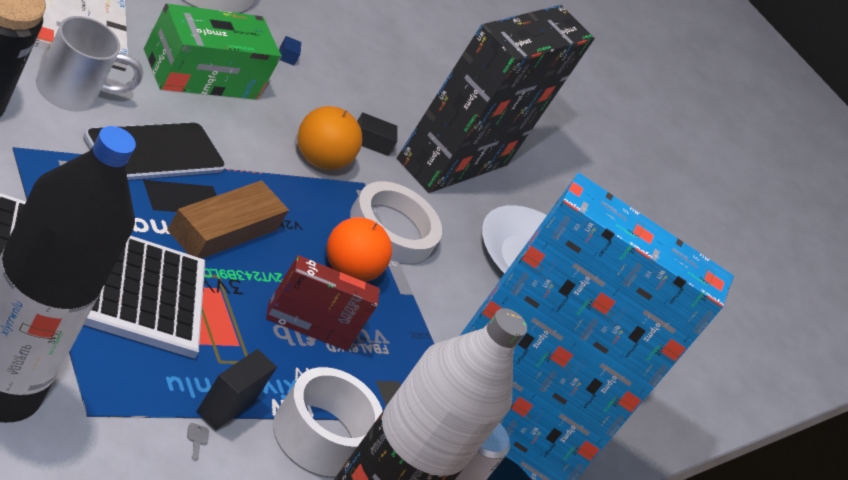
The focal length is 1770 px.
The distance from the camera to the key at <197, 437> is 1.6 m.
Along the camera's viewing axis, the surface at <29, 410> is 1.6 m out.
The depth of the surface at <564, 99> is 2.4 m.
The box at <322, 303> has a depth from the camera of 1.8 m.
Weighing the surface at <517, 246> against the surface at <468, 423> for camera distance, the nearer is the surface at <468, 423>.
Measured from the camera, the surface at <389, 135> is 2.1 m away.
Looking at the surface at <248, 107> and the surface at <108, 319>, what sits nearer the lens is the surface at <108, 319>.
